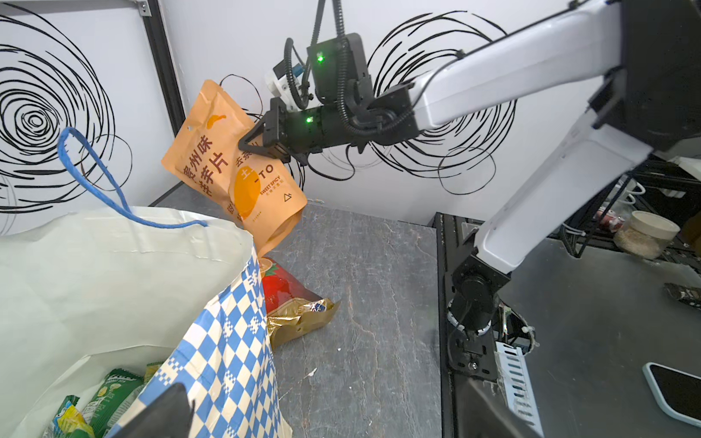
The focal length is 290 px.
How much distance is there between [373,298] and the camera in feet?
1.78

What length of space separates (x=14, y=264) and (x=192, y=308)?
16.3 centimetres

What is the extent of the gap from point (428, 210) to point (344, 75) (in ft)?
1.56

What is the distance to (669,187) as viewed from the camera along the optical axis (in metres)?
1.00

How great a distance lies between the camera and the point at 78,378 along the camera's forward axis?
1.075 feet

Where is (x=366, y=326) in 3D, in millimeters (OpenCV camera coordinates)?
(25, 173, 495)

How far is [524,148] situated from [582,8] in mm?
396

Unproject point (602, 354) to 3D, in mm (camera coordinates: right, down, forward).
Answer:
(408, 208, 498)

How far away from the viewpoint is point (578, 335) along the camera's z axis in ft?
1.72

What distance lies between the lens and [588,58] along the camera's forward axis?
0.30 meters

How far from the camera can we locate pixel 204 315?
183mm

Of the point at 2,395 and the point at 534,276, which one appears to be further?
the point at 534,276

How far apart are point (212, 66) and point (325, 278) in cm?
56.1

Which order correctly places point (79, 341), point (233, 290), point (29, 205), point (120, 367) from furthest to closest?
point (29, 205) > point (120, 367) > point (79, 341) > point (233, 290)

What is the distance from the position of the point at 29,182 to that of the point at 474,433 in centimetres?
74.1

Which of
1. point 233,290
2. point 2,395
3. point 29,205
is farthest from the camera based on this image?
point 29,205

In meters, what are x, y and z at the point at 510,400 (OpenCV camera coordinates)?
(0.225, 0.241, 0.422)

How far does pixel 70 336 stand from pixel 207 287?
0.17 meters

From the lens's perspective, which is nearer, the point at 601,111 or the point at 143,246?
the point at 143,246

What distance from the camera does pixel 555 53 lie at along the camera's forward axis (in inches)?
12.17

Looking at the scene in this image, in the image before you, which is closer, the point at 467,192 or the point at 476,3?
the point at 476,3

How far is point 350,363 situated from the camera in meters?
0.44

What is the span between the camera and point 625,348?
51.3 cm
